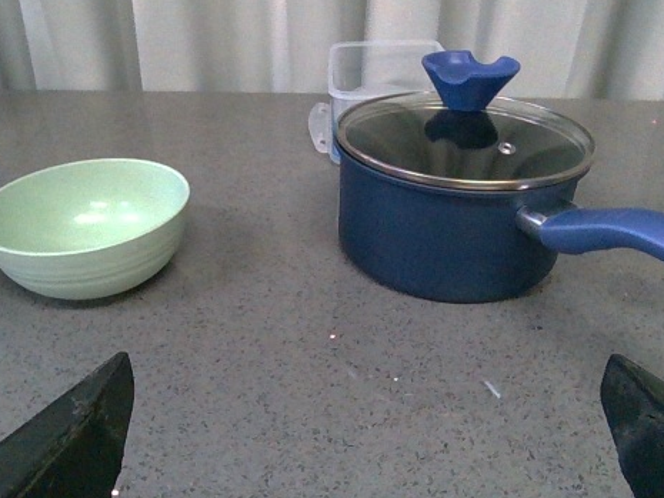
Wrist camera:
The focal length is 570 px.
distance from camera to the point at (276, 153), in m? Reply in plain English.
From where the picture was taken, the point at (276, 153) is about 0.582m away.
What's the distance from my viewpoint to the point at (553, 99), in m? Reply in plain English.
Measured from the camera, the point at (553, 99) is 0.742m away.
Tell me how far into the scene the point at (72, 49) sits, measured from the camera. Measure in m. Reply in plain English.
The distance from the camera to the point at (72, 49) is 0.729m.
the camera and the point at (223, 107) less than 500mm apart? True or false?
False
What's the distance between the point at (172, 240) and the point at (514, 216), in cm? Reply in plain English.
From the point at (172, 240) to the point at (514, 216) it is 20.8cm.
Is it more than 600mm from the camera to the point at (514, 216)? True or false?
False
